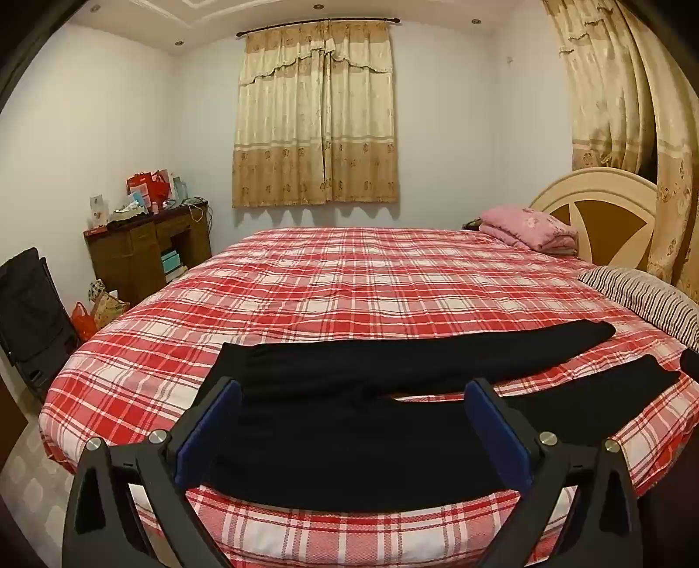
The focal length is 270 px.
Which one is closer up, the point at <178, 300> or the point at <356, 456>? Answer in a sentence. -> That's the point at <356, 456>.
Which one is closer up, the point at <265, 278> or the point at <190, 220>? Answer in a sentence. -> That's the point at <265, 278>.
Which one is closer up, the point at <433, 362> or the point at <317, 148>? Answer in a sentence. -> That's the point at <433, 362>.
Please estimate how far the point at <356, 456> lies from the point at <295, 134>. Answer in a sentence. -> I get 243.6 centimeters.
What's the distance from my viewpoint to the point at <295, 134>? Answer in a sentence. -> It's about 199.7 centimeters away.
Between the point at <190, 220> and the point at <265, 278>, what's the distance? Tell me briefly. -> Around 186.2 centimeters.
